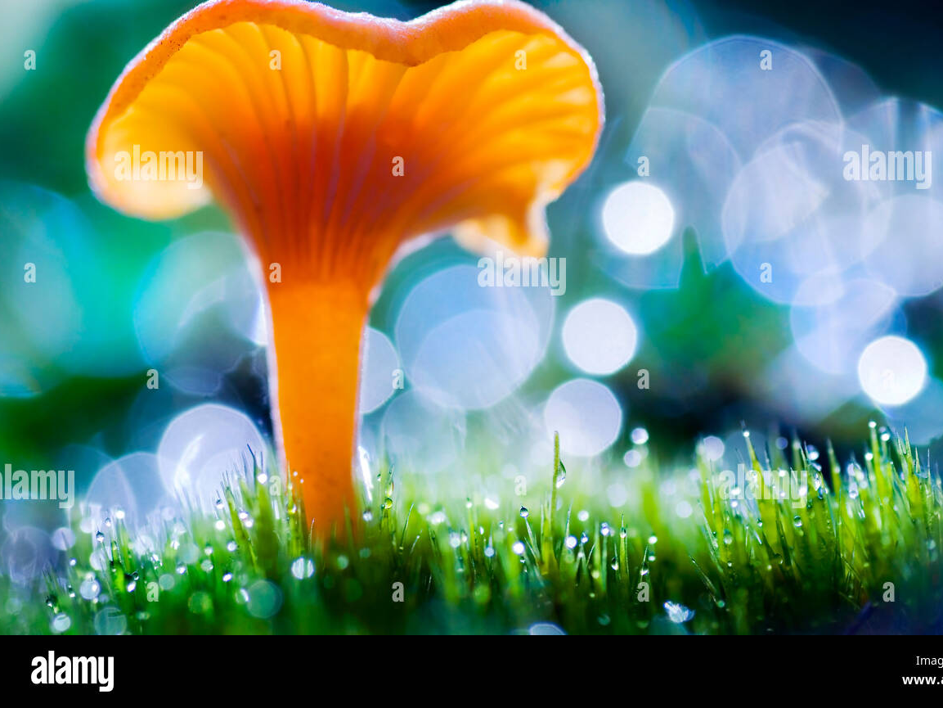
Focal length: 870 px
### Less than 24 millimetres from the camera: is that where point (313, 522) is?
nope

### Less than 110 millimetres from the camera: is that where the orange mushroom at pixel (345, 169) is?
yep

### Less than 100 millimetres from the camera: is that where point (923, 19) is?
yep

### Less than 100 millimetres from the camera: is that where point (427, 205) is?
yep

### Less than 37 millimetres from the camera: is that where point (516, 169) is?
nope

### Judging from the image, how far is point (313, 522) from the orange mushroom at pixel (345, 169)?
It's about 21 millimetres.

